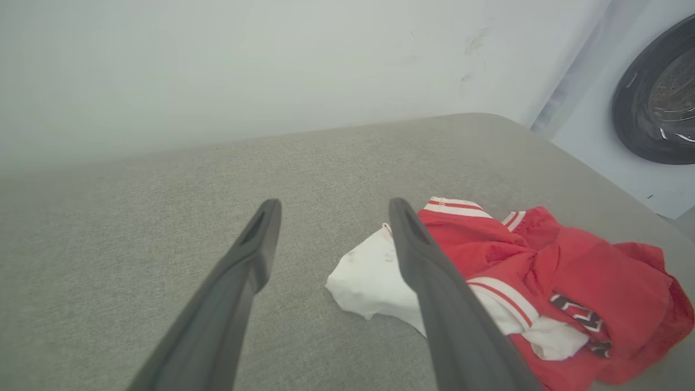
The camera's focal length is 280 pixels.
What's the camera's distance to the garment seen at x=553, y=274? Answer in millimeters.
approximately 217 millimeters
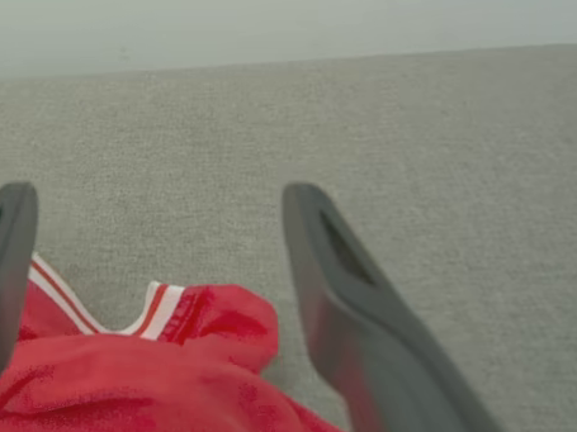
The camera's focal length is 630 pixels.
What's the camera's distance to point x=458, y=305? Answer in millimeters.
approximately 284 millimeters
